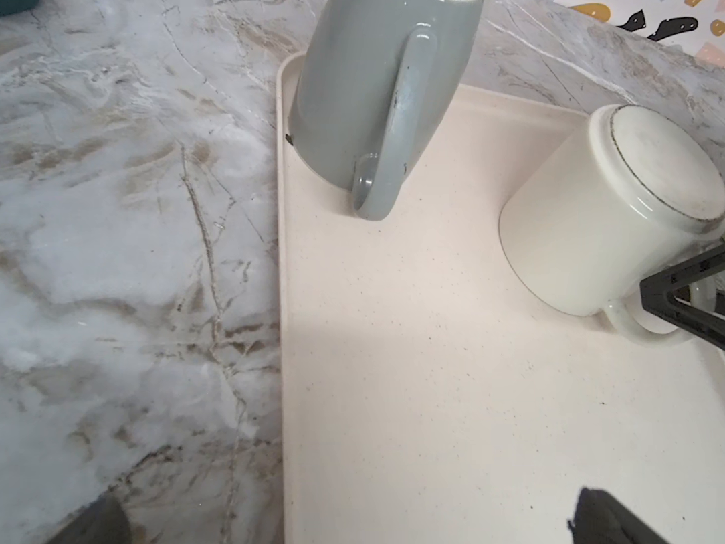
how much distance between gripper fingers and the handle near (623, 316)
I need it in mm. 220 millimeters.
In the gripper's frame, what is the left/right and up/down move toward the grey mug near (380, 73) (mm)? Right: 11 millimeters, then up: 68 millimeters.
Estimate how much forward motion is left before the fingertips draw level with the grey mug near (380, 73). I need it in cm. 14.8 centimeters.
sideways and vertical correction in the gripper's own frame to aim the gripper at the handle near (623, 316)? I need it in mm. Right: 151 millimeters, then down: 51 millimeters.
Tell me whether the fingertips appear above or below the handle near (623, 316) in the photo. Below.
